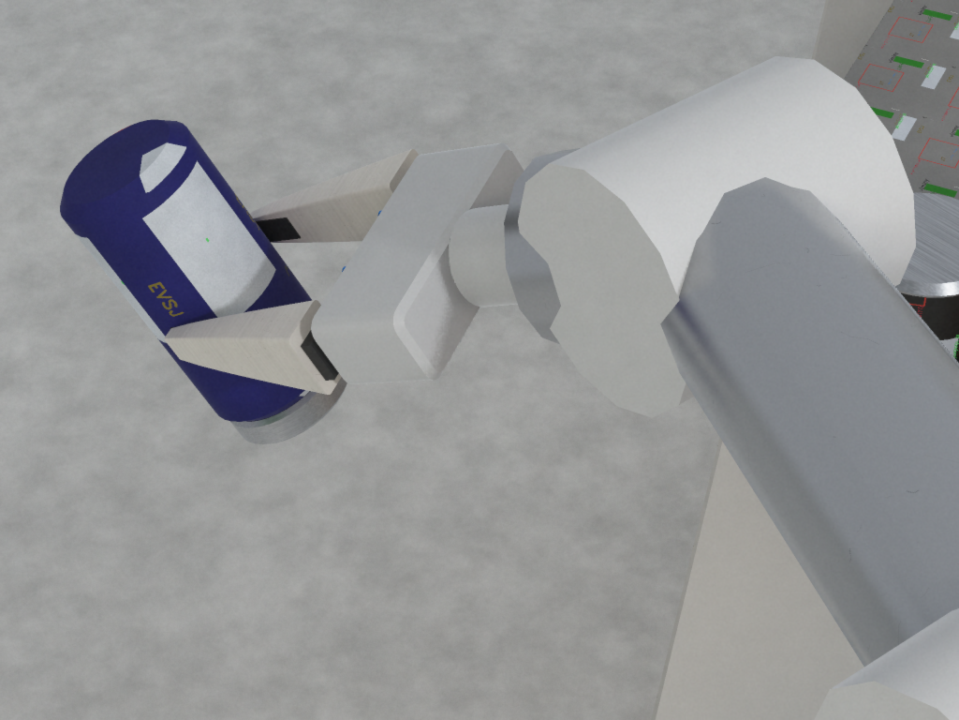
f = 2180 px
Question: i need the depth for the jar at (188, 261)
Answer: 93.6 centimetres.

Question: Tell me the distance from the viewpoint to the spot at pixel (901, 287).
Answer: 98.9 centimetres.

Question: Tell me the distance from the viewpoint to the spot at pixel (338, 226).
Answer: 96.6 centimetres.

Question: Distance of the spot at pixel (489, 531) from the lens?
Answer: 226.1 centimetres.

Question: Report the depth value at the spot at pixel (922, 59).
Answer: 120.8 centimetres.

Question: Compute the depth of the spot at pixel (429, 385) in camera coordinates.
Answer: 242.5 centimetres.

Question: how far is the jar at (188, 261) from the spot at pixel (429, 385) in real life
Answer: 149.2 centimetres.

